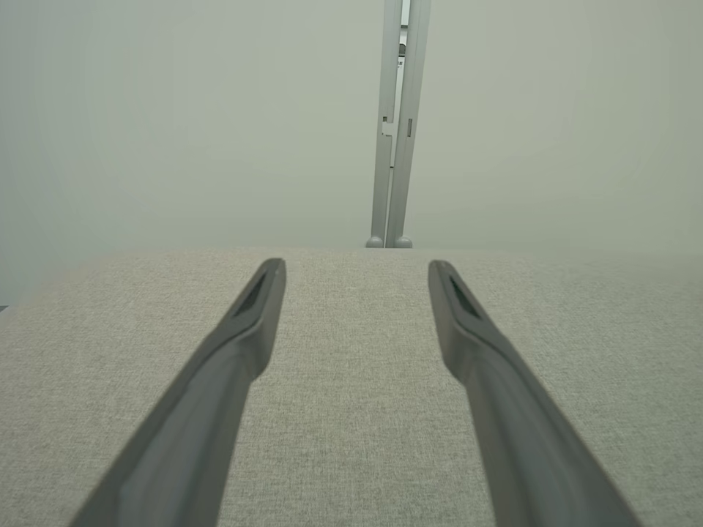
**Which has the larger distance to the camera, pixel (428, 107) or pixel (676, 360)?**
pixel (428, 107)

**Estimate depth: pixel (378, 302).**
36.4 cm

**How far from the camera would you say pixel (146, 401) is?**
25.2 cm

**What distance is pixel (508, 66) from the camera at?**
68.1 cm

**Determine whether pixel (411, 46) is positioned at a distance of less than 160 cm from the camera.**
yes

**Estimate how far from the lens pixel (283, 394) is.**
26.2 cm

